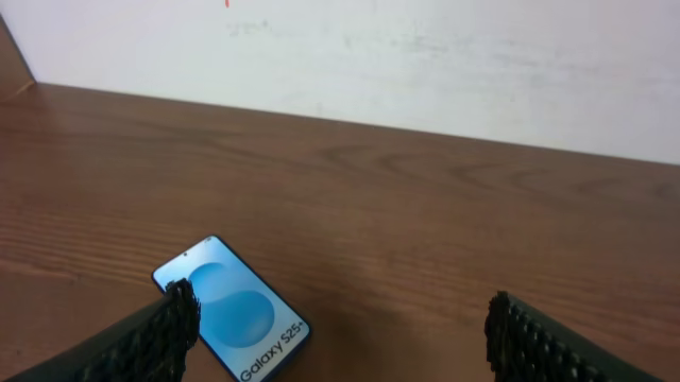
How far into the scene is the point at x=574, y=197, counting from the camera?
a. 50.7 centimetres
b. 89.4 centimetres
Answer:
a
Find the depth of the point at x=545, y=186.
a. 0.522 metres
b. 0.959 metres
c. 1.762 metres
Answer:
a
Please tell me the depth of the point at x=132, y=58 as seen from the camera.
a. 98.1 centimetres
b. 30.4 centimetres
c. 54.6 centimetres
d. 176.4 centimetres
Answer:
c
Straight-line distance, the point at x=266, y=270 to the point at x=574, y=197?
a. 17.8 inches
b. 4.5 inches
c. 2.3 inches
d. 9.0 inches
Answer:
a
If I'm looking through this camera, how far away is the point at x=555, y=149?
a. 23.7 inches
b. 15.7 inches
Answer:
a
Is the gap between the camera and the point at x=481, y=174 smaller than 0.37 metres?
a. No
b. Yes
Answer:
a
